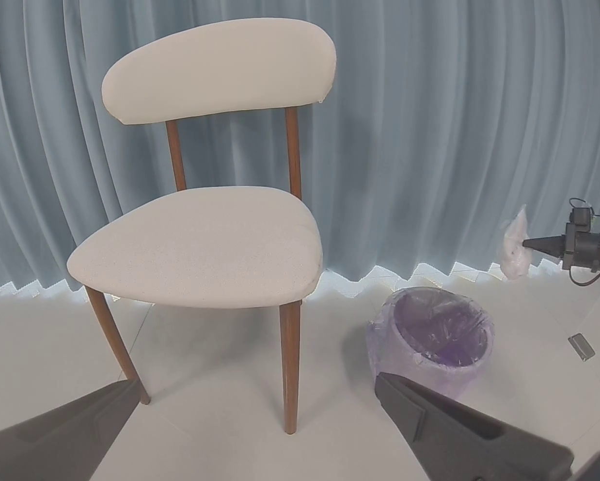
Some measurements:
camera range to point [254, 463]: 41.9 centimeters
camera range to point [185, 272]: 28.7 centimeters
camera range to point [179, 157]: 55.5 centimeters
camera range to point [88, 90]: 45.3 centimeters
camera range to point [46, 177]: 56.8 centimeters
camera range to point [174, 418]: 48.1 centimeters
